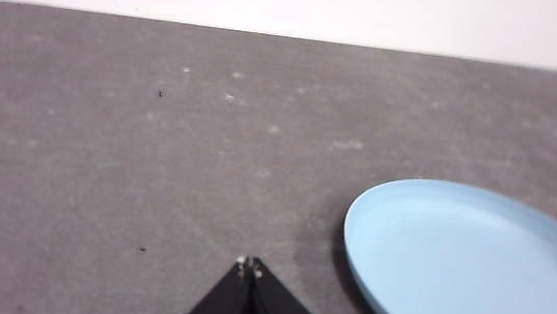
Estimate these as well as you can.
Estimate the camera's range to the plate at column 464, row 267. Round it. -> 34 cm
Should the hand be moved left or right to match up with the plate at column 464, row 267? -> right
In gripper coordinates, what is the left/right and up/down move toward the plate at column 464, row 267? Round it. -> 16 cm right, then 11 cm down
